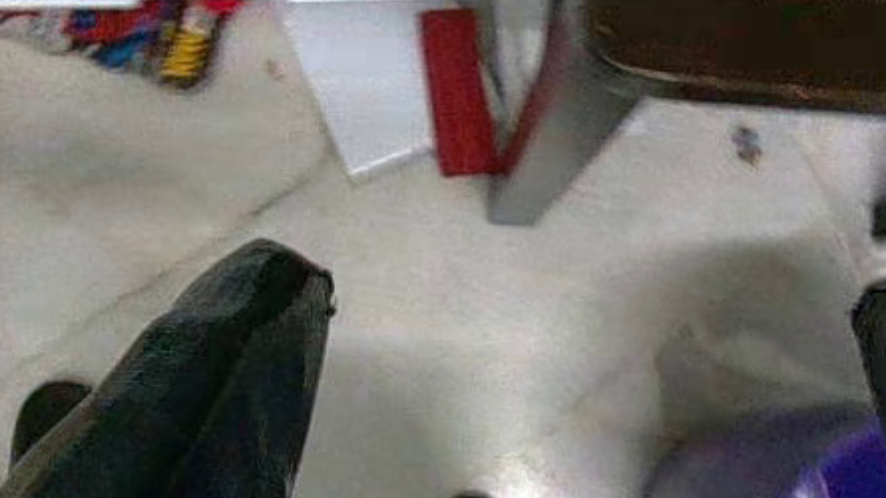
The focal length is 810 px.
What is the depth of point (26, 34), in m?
0.66
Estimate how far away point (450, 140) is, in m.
0.68
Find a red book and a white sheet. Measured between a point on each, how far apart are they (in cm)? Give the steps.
Red book: at (456, 90), depth ≈ 67.6 cm
White sheet: at (357, 82), depth ≈ 67.9 cm
Offset across the image ≈ 8.5 cm
Depth offset = 67.9 − 67.6 = 0.3 cm
Total distance = √(offset across the image² + depth offset²) = √(8.5² + 0.3²) = 8.5 cm
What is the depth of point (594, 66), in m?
0.28
